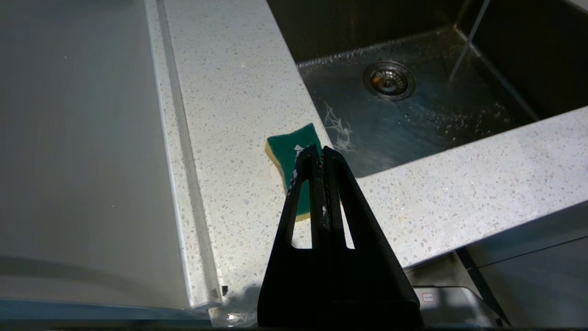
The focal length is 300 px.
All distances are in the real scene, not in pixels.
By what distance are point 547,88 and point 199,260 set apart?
673mm

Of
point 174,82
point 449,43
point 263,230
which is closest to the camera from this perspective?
point 263,230

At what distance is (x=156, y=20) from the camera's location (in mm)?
443

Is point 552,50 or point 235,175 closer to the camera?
point 235,175

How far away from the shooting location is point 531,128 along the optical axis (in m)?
0.342

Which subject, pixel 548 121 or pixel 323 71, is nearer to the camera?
pixel 548 121

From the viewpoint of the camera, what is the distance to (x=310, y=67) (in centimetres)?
68.8

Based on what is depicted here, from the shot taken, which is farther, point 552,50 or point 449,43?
point 449,43

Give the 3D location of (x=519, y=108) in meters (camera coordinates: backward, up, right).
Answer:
(-0.605, 0.123, 0.458)

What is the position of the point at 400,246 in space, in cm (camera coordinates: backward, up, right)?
(-28.0, -7.3, 9.9)

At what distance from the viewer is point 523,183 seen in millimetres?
309

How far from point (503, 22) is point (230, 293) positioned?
0.725m

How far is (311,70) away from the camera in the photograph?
0.684 metres

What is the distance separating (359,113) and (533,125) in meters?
0.314

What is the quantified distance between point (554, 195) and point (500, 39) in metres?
0.474

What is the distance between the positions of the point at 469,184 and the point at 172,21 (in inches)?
18.03

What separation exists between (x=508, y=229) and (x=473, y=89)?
0.455 meters

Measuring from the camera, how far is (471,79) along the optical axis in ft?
2.130

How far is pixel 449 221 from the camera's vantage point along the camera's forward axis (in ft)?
0.951

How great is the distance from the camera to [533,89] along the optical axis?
585mm

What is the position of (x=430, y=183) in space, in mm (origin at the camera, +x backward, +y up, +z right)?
(-308, -15, 140)

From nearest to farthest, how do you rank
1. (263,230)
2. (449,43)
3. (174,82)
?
(263,230) → (174,82) → (449,43)

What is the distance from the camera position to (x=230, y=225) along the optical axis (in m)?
0.288
